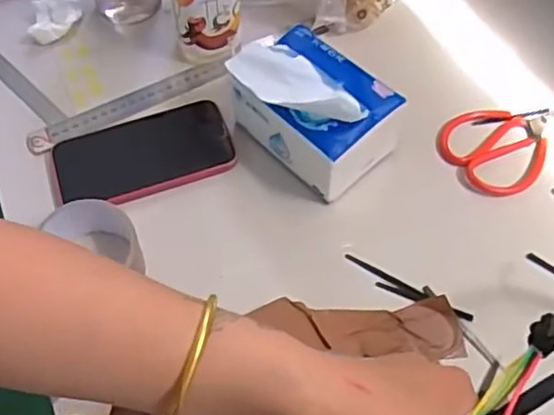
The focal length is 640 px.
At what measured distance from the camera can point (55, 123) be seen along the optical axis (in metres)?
0.59

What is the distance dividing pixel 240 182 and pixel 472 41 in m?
0.33

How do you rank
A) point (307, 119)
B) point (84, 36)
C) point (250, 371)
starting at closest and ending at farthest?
1. point (250, 371)
2. point (307, 119)
3. point (84, 36)

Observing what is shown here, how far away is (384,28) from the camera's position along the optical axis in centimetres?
65.9

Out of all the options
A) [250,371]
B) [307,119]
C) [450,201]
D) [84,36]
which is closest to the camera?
[250,371]

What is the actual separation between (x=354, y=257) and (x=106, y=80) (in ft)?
0.99

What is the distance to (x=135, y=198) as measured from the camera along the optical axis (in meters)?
0.56

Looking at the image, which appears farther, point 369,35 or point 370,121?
point 369,35

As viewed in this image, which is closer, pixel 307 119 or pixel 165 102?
pixel 307 119

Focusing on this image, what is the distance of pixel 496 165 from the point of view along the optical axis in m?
0.59

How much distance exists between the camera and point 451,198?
0.58 m

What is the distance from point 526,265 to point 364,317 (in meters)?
0.16

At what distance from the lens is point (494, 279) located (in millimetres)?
536

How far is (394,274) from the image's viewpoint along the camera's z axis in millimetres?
534

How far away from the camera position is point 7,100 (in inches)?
24.08

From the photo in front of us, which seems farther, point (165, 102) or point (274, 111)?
point (165, 102)

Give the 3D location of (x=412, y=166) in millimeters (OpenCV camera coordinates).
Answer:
(120, -38, 584)

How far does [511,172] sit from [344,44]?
0.21 metres

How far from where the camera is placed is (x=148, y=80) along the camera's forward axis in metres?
0.63

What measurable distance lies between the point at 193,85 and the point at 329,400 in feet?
1.33

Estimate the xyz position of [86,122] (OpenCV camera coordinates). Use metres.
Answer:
(-0.183, -0.082, 0.597)

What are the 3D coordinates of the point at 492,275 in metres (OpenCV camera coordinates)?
(0.171, 0.053, 0.538)

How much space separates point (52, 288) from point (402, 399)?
0.565ft
